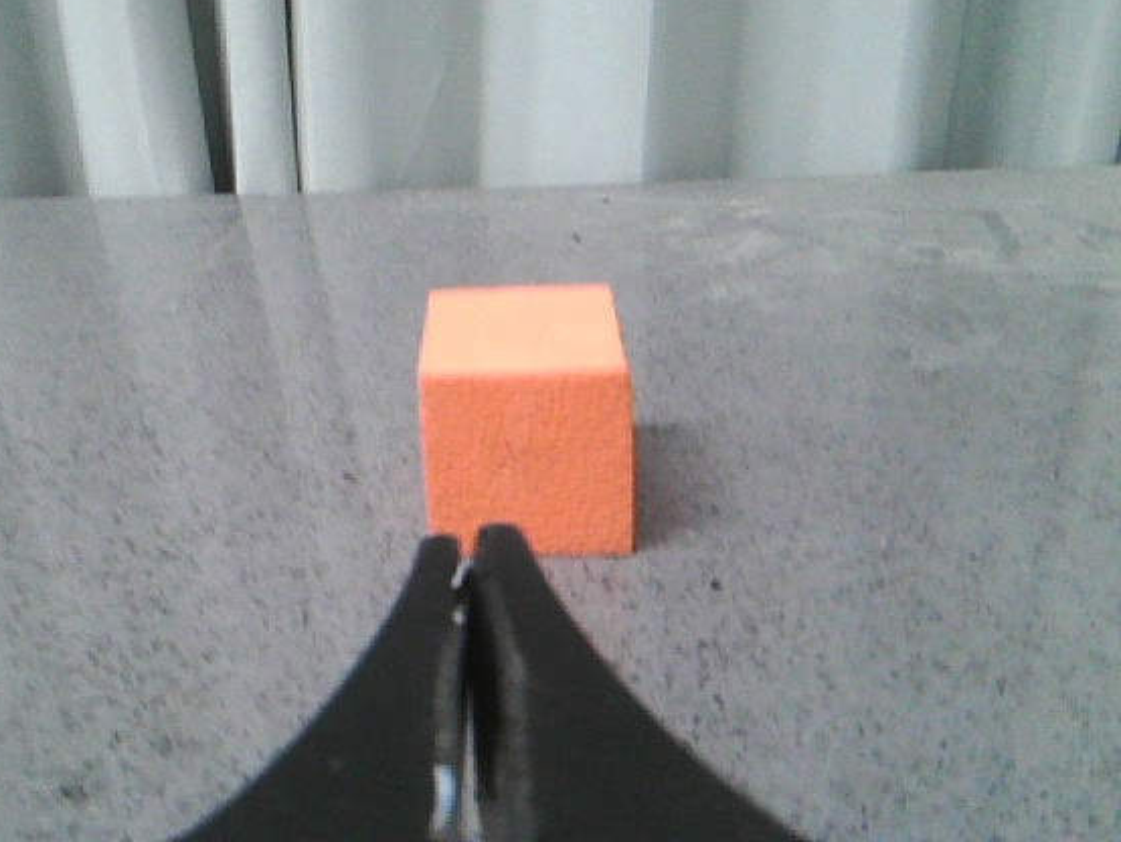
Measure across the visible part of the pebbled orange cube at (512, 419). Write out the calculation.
Real size ≈ 5.8 cm
Edge pixels: (421, 419), (632, 419)
Apparent size = 632 − 421 = 211 px
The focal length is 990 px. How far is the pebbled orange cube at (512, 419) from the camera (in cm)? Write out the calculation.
Depth = focal length × real size / apparent size = 990 × 5.8 / 211 = 27.2 cm
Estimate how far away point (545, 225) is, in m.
0.584
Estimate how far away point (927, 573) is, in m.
0.276
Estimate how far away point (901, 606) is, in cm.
26.5
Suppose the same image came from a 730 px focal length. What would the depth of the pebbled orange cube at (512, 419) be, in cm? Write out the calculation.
Depth = focal length × real size / apparent size = 730 × 5.8 / 211 = 20.1 cm
